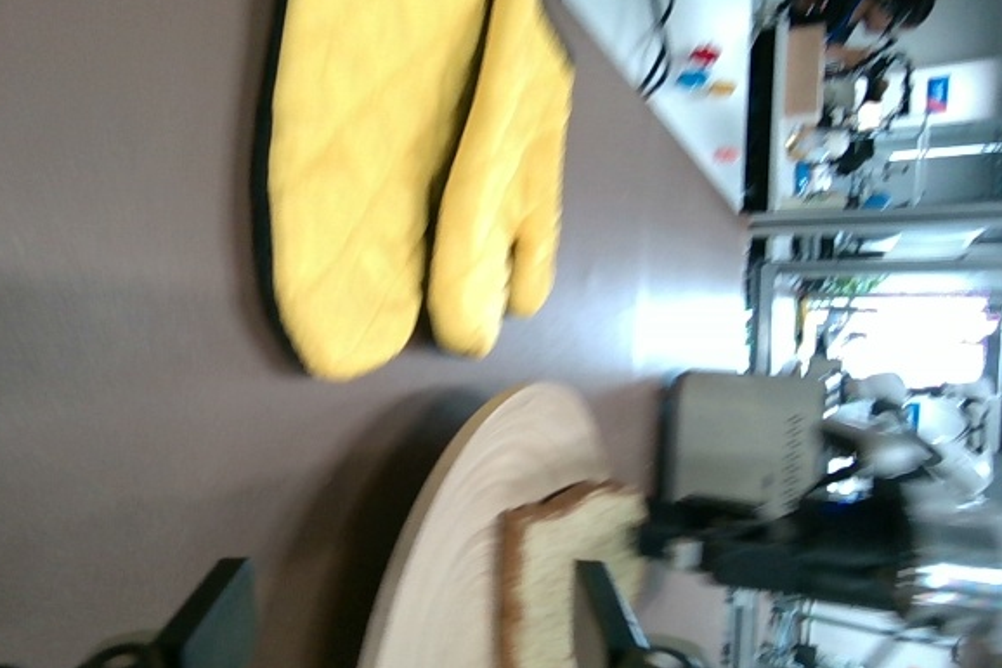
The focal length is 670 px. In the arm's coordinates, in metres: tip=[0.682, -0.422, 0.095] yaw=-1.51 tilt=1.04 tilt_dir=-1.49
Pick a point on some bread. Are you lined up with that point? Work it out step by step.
Bread: at (581, 523)
Where the gripper would land if lowered straight down: (144, 541)
Gap right in the picture ≈ 0.253 m
Gap up in the picture ≈ -0.057 m, after correcting for the viewing angle (in raw pixels, the point is above the landing spot)
Picture right, in the arm's axes = (cos(yaw), sin(yaw)) = (cos(-1.51), sin(-1.51)) = (0.061, -0.998)
Picture up, in the arm's axes = (-sin(yaw), cos(yaw)) = (0.998, 0.061)
Move = gap right × picture right + gap up × picture up = 0.253 × (0.061, -0.998) + (-0.057) × (0.998, 0.061) = (-0.041, -0.256) m
Target = tip + move = (0.682, -0.422) + (-0.041, -0.256) = (0.641, -0.678) m
Distance to move = √((-0.041)² + (-0.256)²) = 0.259 m
Lined up (within 0.02 m)? 0.259 ≥ 0.02, so no
